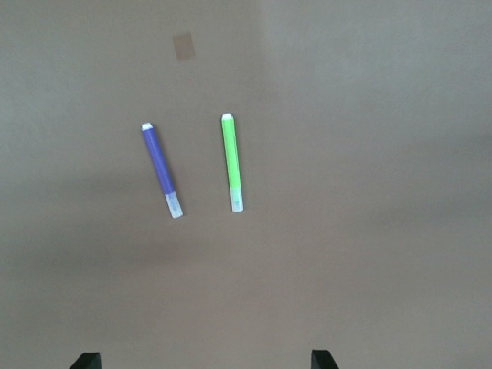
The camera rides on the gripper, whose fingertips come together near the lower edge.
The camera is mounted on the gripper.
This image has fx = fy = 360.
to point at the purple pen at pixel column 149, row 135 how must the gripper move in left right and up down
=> 0.098 m to the left / 0.152 m up
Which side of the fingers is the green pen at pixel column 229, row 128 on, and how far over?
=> 0.008 m to the right
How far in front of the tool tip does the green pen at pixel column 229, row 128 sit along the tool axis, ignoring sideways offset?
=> 0.317 m
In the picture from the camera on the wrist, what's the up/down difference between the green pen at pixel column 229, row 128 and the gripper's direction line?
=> 0.160 m up
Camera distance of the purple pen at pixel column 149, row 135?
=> 0.469 m
